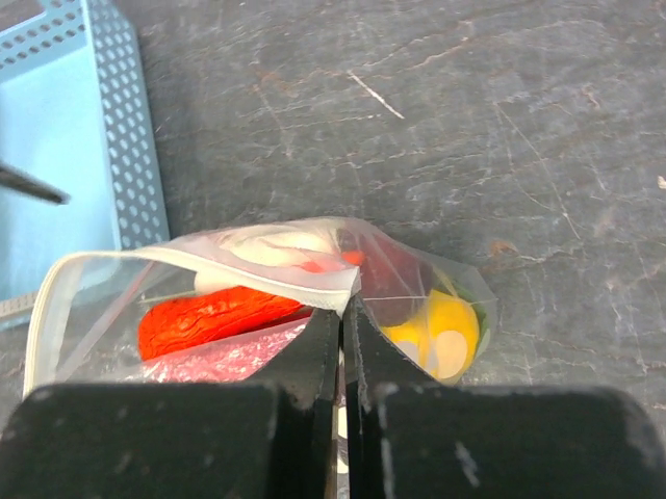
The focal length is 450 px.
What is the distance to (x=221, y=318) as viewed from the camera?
0.231 meters

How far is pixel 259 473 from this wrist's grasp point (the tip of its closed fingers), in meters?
0.118

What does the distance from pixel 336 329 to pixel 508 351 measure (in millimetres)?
247

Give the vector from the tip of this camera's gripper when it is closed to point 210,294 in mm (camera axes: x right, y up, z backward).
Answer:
(-66, -6, -85)

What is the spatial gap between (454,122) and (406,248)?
0.115 metres

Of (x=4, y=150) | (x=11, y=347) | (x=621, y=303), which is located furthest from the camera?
(x=4, y=150)

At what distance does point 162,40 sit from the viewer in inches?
17.87

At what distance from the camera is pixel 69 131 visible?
1.500 ft

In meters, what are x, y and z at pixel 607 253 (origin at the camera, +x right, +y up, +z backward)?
(0.197, -0.003, -0.315)

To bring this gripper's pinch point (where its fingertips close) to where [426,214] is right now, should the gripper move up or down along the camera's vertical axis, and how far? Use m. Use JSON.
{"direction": "up", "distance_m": 0.045}

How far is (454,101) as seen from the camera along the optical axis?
36.6 cm

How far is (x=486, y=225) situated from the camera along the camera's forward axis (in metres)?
0.340

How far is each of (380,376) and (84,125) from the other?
0.476 meters

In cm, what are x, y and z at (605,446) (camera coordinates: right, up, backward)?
(1.9, -1.4, -3.1)

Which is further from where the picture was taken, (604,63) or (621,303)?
(604,63)

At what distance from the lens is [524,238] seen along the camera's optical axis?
0.331m

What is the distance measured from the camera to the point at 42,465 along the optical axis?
3.1 centimetres

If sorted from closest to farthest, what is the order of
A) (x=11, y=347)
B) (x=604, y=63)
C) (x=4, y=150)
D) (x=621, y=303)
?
1. (x=621, y=303)
2. (x=604, y=63)
3. (x=11, y=347)
4. (x=4, y=150)

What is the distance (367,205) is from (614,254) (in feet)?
0.607

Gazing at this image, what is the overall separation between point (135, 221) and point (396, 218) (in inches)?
7.95

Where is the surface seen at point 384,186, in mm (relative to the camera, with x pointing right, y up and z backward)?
(42, 51, -366)

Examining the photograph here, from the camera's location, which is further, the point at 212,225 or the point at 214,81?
the point at 214,81

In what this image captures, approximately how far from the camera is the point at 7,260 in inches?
17.41

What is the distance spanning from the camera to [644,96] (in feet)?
1.083

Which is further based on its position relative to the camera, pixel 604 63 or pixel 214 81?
pixel 214 81

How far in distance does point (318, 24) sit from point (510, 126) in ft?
0.651

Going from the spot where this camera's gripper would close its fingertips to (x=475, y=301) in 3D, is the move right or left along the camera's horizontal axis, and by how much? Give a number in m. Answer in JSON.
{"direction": "right", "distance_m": 0.102}
